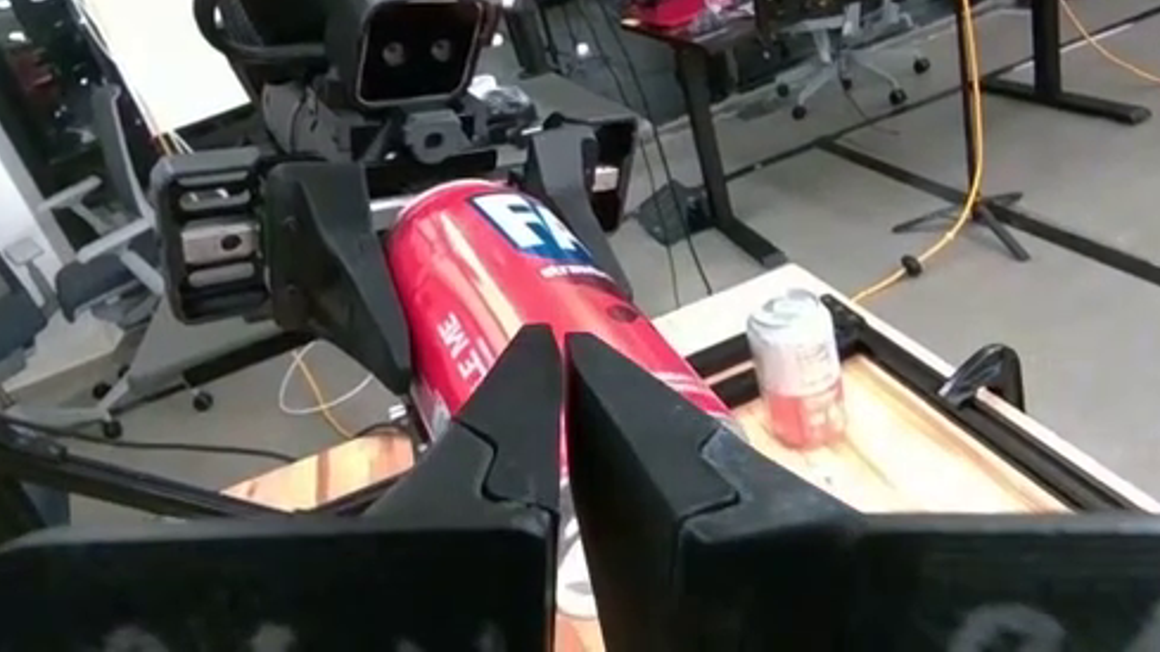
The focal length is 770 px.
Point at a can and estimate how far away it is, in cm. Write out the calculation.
Location: (791, 335)
Opposite edges: (782, 294), (817, 447)
Size in pixels = √((817 − 782)² + (447 − 294)²) = 157 px
True size ≈ 13.1 cm
Depth = focal length × true size / size in pixels = 770 × 13.1 / 157 = 64.2 cm
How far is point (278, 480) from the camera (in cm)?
81.3
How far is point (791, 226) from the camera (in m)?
2.725
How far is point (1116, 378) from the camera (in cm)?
168.0
